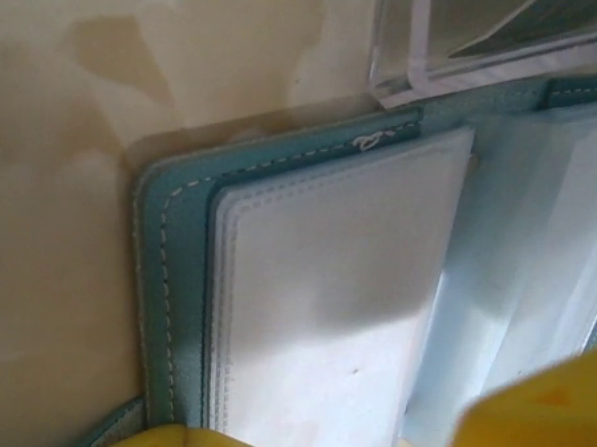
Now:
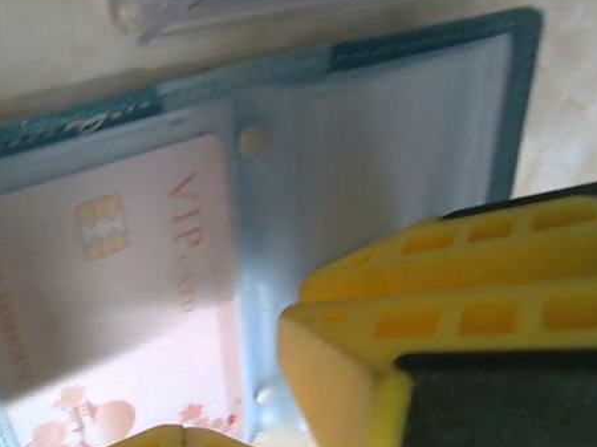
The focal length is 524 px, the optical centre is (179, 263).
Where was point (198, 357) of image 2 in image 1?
[379, 369]
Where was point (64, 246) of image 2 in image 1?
[326, 258]
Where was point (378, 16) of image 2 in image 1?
[573, 54]
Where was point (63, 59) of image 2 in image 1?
[354, 73]
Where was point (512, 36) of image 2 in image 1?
out of view
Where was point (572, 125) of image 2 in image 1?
out of view
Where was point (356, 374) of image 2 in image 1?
out of view
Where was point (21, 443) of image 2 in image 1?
out of view
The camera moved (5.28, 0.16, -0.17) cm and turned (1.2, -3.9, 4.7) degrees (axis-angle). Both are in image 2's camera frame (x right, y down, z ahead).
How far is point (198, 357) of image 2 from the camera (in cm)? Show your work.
Same point in image 1: (379, 369)
Lens distortion: small
With the camera's turn undone = (379, 369) rotated by (-1.2, 3.9, -4.7) degrees = (431, 365)
Parallax in x = 431 - 198 = 233 px
Pixels from centre = 431 - 179 = 252 px
Depth = (focal length * move right - pixels from centre * move ahead) / parallax = (524 * 5.28 - 252 * (-0.17)) / 233 = (2766.72 - (-42.84)) / 233 = 2809.56 / 233 = 12.1 cm
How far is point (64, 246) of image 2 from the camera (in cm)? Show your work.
Same point in image 1: (326, 258)
Lens distortion: small
With the camera's turn undone = (326, 258) rotated by (-1.2, 3.9, -4.7) degrees = (365, 255)
Parallax in x = 365 - 64 = 301 px
Pixels from centre = 365 - 179 = 186 px
Depth = (focal length * move right - pixels from centre * move ahead) / parallax = (524 * 5.28 - 186 * (-0.17)) / 301 = (2766.72 - (-31.62)) / 301 = 2798.34 / 301 = 9.3 cm
